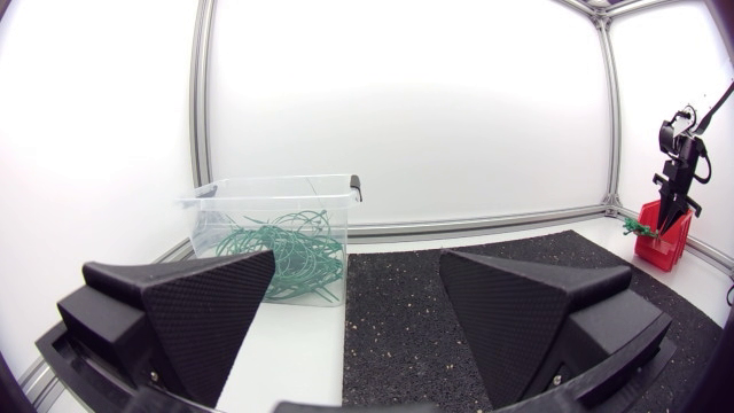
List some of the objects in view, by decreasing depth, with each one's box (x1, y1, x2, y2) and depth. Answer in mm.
- clear plastic bin: [181, 174, 361, 306], 319 mm
- black rubber mat: [343, 232, 721, 413], 263 mm

